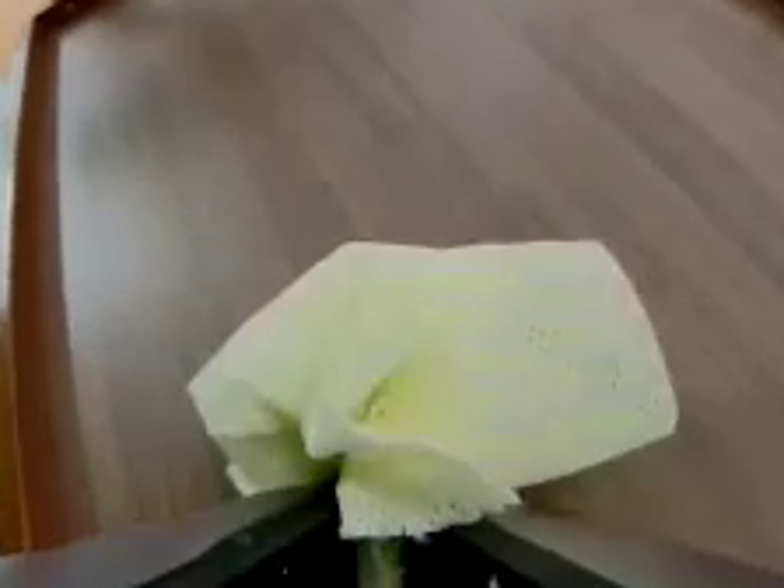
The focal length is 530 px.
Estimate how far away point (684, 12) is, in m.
0.165
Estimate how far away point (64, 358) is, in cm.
15.0
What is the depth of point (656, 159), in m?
0.139
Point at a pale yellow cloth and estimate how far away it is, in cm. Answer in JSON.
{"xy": [446, 383], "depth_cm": 9.9}
